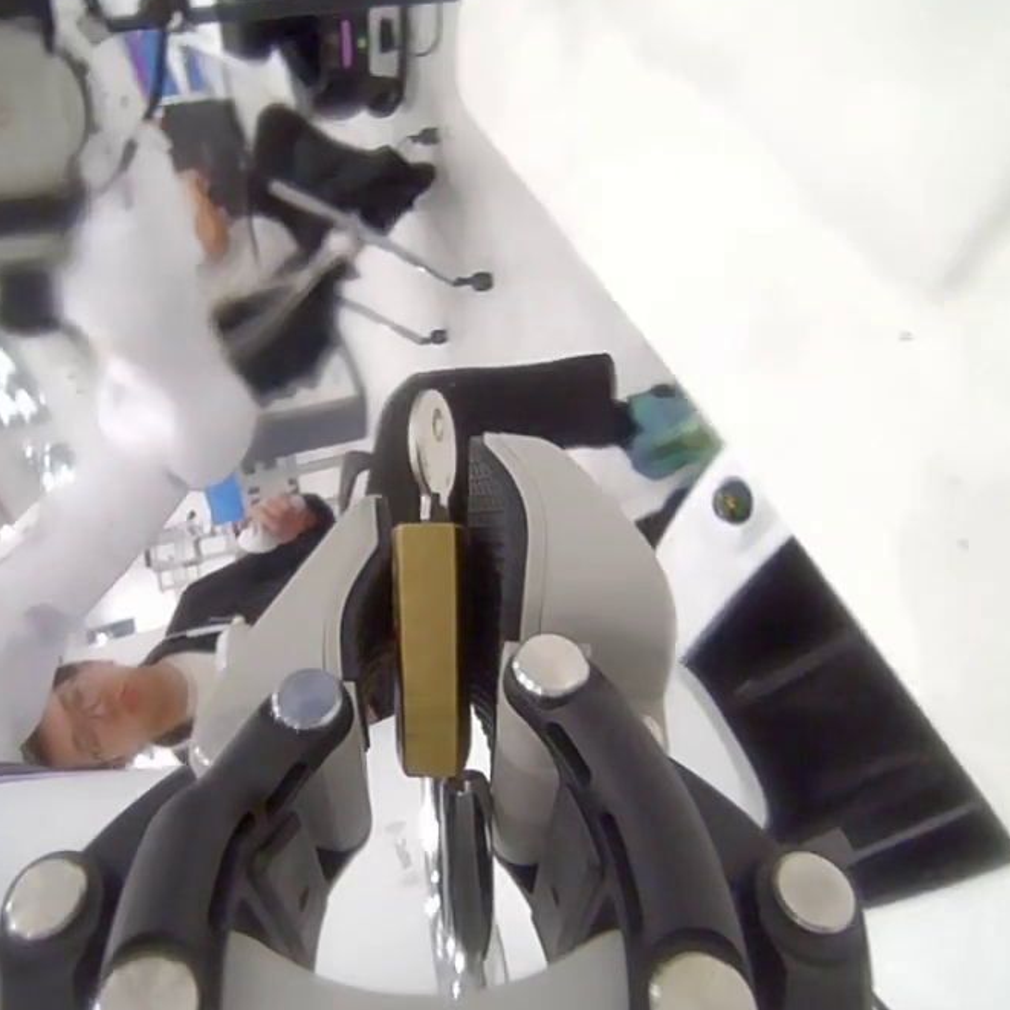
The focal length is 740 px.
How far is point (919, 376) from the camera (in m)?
0.23
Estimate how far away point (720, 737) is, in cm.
49.0
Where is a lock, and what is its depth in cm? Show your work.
Pixel: (427, 654)
Edges: (426, 521), (434, 778)
Size in pixels = √((434 − 426)² + (778 − 521)²) = 257 px
Actual size ≈ 3.4 cm
Distance from the camera = focal length × actual size / size in pixels = 740 × 3.4 / 257 = 9.8 cm
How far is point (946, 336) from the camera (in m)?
0.22
